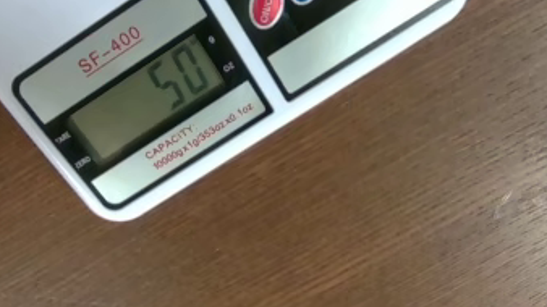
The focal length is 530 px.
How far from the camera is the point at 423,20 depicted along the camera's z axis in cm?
18.1

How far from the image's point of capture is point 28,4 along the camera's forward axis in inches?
6.27

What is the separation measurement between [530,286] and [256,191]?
0.124 meters

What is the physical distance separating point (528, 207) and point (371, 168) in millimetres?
68

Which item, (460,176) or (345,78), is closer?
(345,78)

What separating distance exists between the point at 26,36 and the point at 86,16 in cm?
2.0

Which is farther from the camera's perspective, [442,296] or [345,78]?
[442,296]

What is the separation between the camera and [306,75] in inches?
7.10

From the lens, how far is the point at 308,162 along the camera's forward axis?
204 millimetres

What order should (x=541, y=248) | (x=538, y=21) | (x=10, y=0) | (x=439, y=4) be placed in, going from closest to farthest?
(x=10, y=0), (x=439, y=4), (x=538, y=21), (x=541, y=248)

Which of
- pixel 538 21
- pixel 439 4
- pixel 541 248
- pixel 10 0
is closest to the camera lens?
pixel 10 0

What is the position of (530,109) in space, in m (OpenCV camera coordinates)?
(0.099, -0.017, 0.208)

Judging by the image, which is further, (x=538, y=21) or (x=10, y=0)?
(x=538, y=21)

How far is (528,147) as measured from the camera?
8.34 inches

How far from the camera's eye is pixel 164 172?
18.2cm

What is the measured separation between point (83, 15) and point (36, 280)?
0.356ft

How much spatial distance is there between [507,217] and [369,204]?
58 mm

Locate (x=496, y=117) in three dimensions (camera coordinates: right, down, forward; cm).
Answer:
(8.6, -1.4, 20.8)

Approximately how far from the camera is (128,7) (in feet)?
0.539

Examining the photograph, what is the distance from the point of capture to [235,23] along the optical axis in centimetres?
17.2

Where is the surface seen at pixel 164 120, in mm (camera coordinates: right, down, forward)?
(-37, -11, 177)

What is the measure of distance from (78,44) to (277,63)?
6.5 centimetres

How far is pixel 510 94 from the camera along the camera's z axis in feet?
0.678
